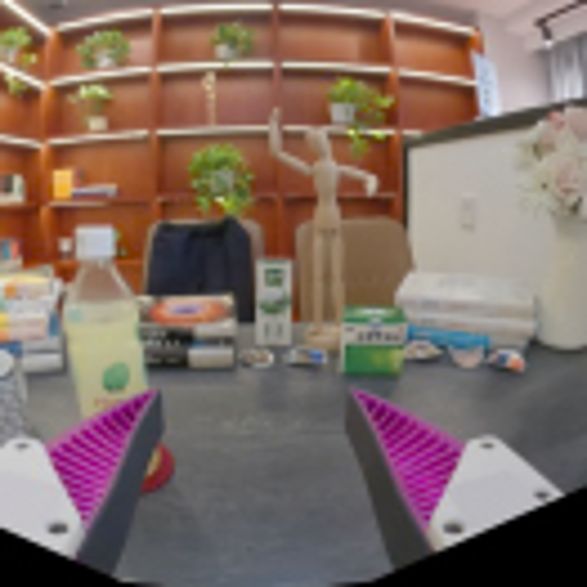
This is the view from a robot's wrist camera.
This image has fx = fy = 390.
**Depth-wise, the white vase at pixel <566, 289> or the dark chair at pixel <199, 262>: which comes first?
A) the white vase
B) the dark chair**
A

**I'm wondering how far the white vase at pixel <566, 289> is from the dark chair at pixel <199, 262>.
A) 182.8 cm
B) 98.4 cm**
B

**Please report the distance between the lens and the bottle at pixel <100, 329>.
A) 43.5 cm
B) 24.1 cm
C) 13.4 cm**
B

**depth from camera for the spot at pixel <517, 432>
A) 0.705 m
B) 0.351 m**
B

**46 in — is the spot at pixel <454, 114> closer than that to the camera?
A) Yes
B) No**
B

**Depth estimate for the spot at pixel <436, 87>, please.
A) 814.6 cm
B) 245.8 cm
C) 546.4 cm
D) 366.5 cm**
B

